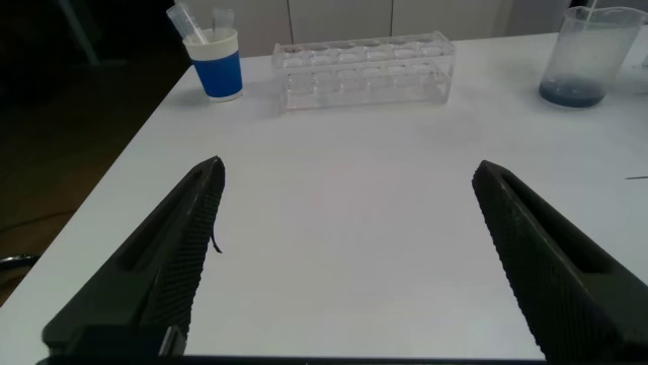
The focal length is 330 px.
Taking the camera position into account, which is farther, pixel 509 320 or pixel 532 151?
pixel 532 151

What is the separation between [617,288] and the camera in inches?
2.75

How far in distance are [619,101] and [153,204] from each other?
1.922 feet

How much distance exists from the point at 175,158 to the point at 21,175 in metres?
2.004

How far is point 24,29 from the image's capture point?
249.5 cm

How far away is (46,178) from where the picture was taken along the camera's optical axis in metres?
1.750

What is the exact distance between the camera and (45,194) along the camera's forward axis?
1.652 m

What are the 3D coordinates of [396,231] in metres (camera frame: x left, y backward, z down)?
(-0.069, -0.290, 0.044)

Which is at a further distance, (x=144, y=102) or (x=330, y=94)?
(x=144, y=102)

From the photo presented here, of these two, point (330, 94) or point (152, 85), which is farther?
point (152, 85)

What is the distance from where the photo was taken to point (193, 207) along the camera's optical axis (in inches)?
3.56

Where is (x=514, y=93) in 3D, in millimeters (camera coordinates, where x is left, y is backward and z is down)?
(-279, -460, -124)

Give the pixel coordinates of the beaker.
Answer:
(587, 56)

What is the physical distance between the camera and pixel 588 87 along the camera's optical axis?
39.9 cm

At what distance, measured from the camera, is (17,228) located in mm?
1476

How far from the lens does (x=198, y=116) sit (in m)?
0.480

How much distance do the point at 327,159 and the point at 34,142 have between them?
2.459 metres

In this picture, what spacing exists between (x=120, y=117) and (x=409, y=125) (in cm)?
232.6
